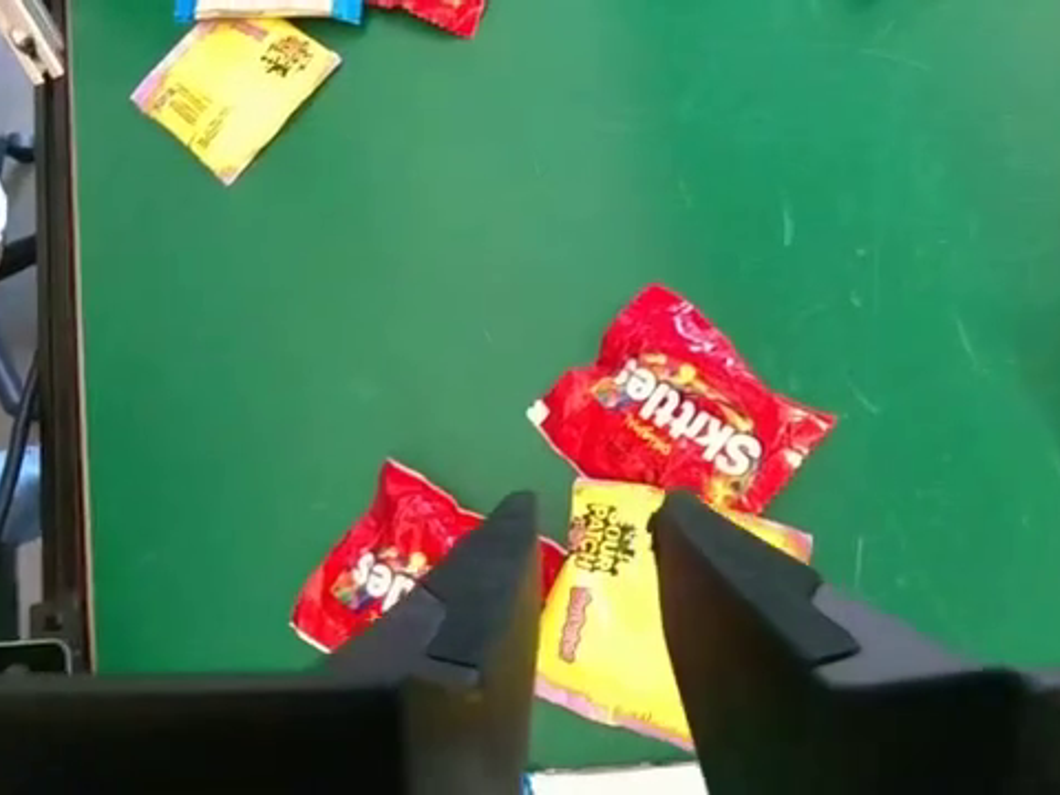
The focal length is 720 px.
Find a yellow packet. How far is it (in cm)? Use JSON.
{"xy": [612, 597], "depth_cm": 23.3}
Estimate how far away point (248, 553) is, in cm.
27.8
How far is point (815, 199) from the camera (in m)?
0.262
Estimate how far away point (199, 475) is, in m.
0.292
